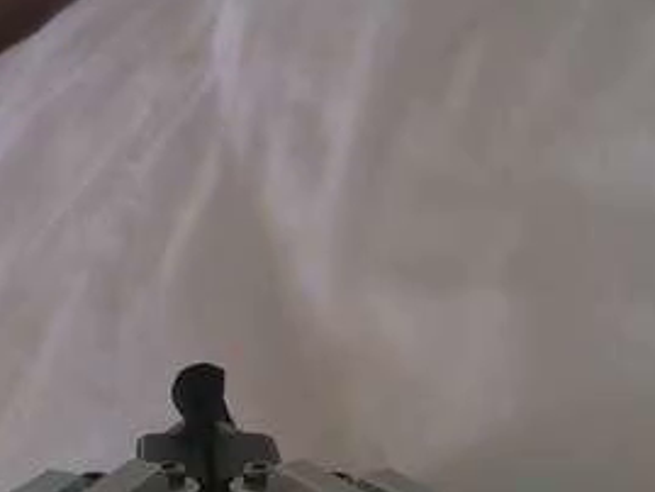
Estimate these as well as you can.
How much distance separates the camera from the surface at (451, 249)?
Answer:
322 mm.
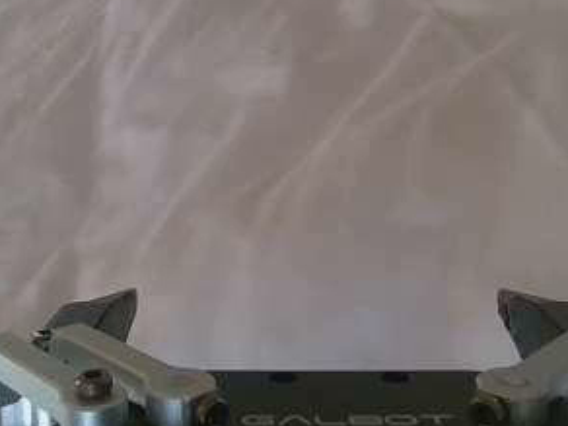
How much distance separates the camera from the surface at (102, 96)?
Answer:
585 mm.
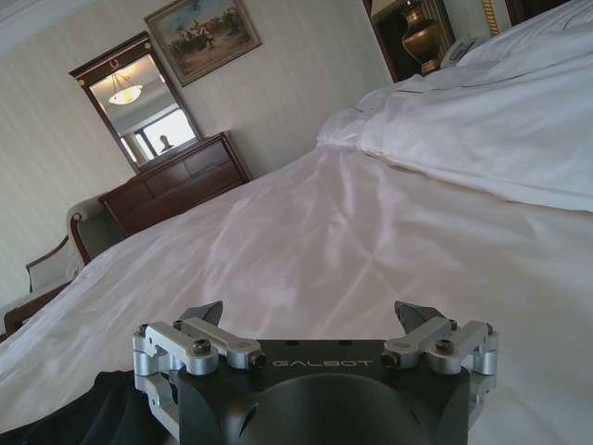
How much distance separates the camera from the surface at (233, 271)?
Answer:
563 mm.
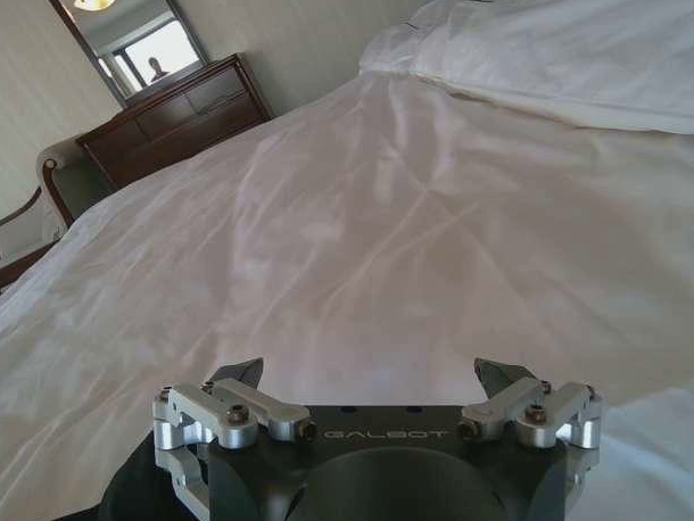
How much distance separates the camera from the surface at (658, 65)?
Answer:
329 mm.
